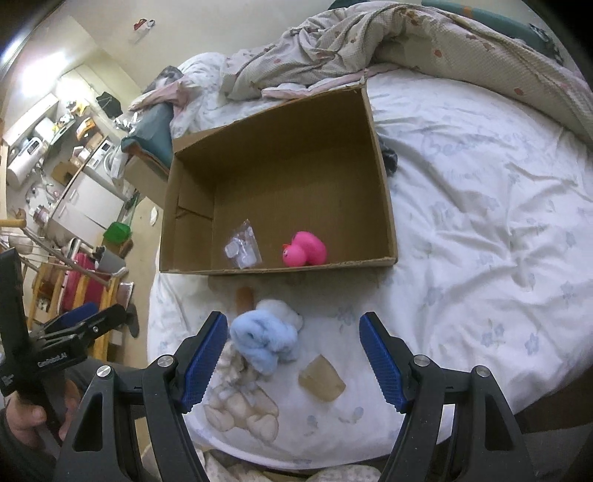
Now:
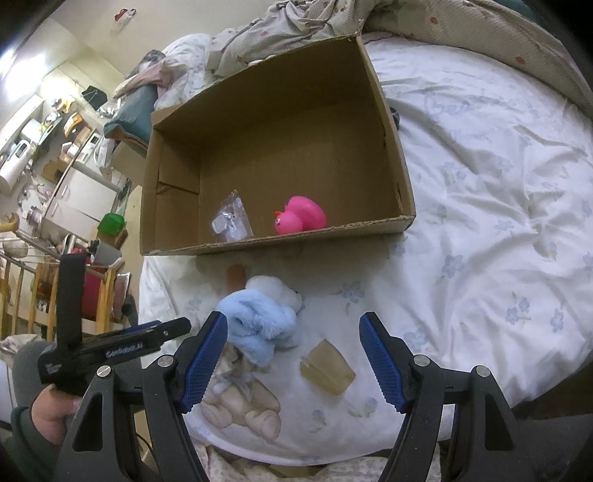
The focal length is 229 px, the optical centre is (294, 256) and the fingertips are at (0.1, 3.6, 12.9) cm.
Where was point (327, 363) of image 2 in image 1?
[322, 375]
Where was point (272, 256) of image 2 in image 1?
[278, 281]
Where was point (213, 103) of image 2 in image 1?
[230, 139]
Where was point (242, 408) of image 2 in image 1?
[244, 413]
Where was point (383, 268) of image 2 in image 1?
[373, 296]
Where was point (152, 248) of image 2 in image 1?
[170, 267]
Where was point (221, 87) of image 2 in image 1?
[239, 126]
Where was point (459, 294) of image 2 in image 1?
[439, 320]
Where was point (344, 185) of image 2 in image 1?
[344, 223]
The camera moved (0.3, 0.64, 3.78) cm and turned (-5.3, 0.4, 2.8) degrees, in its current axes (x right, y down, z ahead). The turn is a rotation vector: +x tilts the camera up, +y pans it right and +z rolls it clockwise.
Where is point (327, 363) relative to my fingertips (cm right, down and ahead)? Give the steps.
In image 1: (322, 375)
Lens distortion: too large to triangulate
Depth ≈ 18.8 cm
Right of the camera ≈ 3.0 cm
Down from the camera ≈ 9.6 cm
From the fingertips = (right, down, depth) - fingertips = (3.0, 9.6, 18.8) - (0.1, 3.6, 12.9) = (2.9, 6.0, 5.9) cm
If I closed now, would that point be between the fingertips? no
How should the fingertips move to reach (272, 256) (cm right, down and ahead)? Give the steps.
In image 1: (278, 281)
Lens distortion: small
Without the rotation = (278, 281) rotated by (5.3, -0.4, -2.8) degrees = (277, 261)
Shift in x = 277 - 272 = 5 px, too small to triangulate
Depth ≈ 25.7 cm
Right of the camera = (x - centre x) × depth / focal length = (272 - 294) × 25.7 / 229 = -2.5 cm
Down from the camera = (y - centre y) × depth / focal length = (256 - 256) × 25.7 / 229 = 0.0 cm
From the fingertips = (right, down, depth) - fingertips = (-2.5, 0.0, 25.7) - (0.1, 3.6, 12.9) = (-2.6, -3.6, 12.8) cm
If I closed now, would that point be between the fingertips? no
